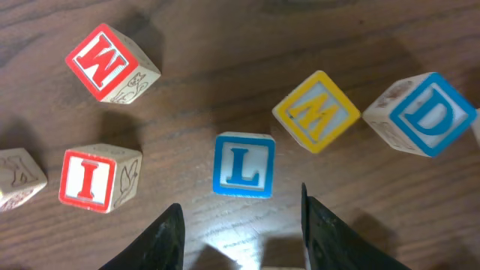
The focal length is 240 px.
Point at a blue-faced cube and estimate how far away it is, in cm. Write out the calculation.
Location: (244, 149)
Endpoints: (213, 162), (273, 166)
Size in pixels = sqrt((273 - 213)^2 + (166 - 162)^2) = 60 px
Real size ≈ 3.0 cm
Distance = focal length * real size / size in pixels = 240 * 3.0 / 60 = 12.0 cm
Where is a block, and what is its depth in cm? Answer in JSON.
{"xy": [107, 61], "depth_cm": 12.7}
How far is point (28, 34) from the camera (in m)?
0.161
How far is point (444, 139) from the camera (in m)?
0.113
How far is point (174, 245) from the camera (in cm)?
8.5
